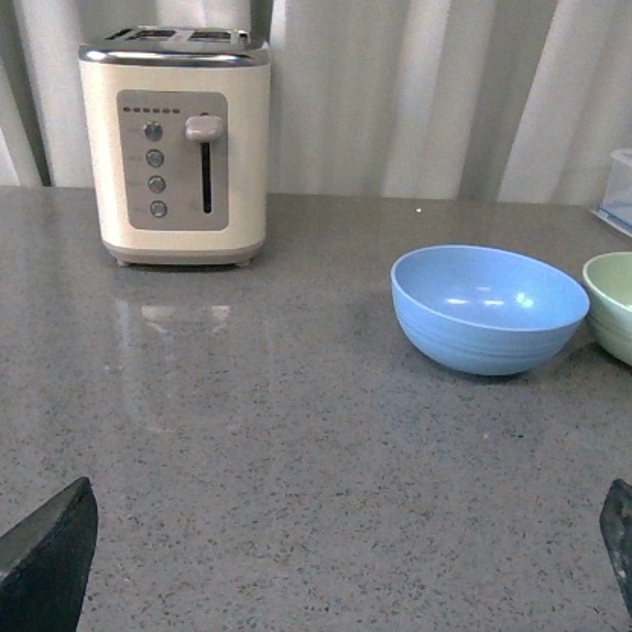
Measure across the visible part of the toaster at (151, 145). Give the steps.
Real span ≈ 14.4 cm
Edge pixels: (89, 146), (266, 144)
Apparent span = √((266 - 89)² + (146 - 144)²) = 177 px
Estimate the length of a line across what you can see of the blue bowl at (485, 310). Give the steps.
Real span ≈ 11.6 cm
Edge pixels: (393, 293), (574, 329)
Apparent span = √((574 - 393)² + (329 - 293)²) = 185 px
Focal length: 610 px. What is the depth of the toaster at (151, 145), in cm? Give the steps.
Distance from the camera = focal length · real span / apparent span = 610 · 14.4 / 177 = 49.6 cm
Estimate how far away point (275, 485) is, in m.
0.326
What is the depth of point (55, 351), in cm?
43.1
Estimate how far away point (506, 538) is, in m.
0.301
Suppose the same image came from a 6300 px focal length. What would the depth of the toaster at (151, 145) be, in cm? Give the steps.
Distance from the camera = focal length · real span / apparent span = 6300 · 14.4 / 177 = 512.5 cm
